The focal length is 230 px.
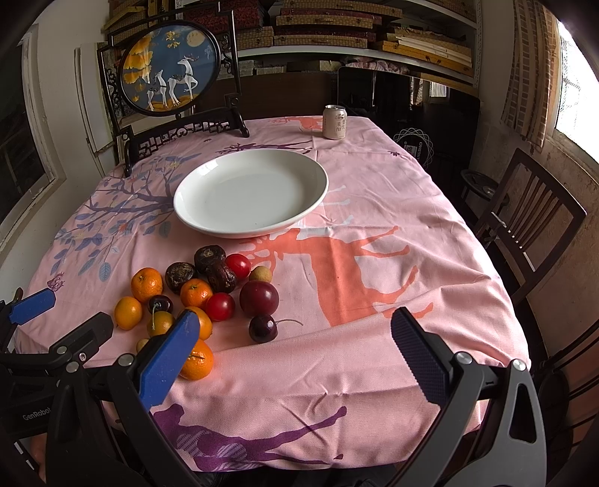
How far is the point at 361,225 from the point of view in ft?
1.07

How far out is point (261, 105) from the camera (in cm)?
114.3

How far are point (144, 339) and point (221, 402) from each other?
0.335 feet

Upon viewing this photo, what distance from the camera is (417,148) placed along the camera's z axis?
1190 mm

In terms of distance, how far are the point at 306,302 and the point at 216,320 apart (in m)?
0.10

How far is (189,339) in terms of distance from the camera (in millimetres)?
96

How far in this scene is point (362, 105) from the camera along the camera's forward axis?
108.4 centimetres

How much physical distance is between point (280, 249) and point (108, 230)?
13.86 inches

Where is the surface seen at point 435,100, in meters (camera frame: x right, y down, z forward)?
(0.845, -0.880, 1.007)

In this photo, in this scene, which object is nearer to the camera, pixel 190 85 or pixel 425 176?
pixel 425 176

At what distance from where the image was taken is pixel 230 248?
301 mm

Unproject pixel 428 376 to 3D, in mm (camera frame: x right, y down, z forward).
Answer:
(49, 49, 65)

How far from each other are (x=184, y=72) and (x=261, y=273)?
0.63 metres

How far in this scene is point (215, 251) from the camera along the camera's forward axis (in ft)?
0.90

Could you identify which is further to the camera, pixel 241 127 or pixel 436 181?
pixel 436 181

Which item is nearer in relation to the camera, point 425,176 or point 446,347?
point 446,347

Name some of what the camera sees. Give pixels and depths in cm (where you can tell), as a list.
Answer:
- wooden chair (524,214)
- plum (259,298): 21.7 cm
- empty white plate (251,193): 38.2 cm
- dark carved stand (170,69): 43.3 cm
- drink can (335,122): 53.9 cm

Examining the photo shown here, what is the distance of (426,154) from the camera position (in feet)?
3.94
